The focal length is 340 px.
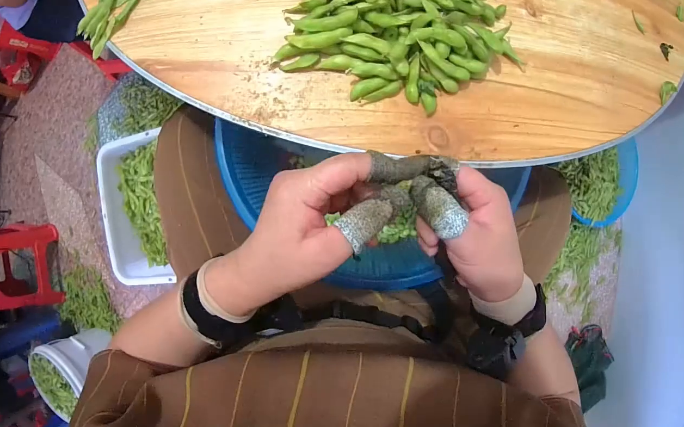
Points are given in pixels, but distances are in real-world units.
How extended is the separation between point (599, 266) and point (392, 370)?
129.0cm

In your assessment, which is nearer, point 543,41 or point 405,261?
point 543,41

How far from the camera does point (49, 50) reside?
0.97m

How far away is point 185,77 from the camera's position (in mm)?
262

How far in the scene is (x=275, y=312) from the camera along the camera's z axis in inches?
11.22

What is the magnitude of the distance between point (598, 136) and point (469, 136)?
15.3 cm

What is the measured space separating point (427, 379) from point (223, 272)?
160 millimetres

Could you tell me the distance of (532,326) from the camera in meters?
0.24

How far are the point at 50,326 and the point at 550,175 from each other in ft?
6.07

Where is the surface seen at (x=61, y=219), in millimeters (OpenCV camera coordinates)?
(-1171, 76, 1044)

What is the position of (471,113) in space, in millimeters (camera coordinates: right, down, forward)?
(110, -82, 260)

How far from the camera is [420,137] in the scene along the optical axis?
263 millimetres

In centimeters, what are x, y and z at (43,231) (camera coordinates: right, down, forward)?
(-128.5, 14.0, 101.7)

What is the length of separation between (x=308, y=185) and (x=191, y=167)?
0.833 ft

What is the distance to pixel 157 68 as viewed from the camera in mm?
261

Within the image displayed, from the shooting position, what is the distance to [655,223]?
0.78m

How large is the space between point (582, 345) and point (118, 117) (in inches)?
79.27

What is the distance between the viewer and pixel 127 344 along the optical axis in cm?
25.8

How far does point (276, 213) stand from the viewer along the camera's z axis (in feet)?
0.68
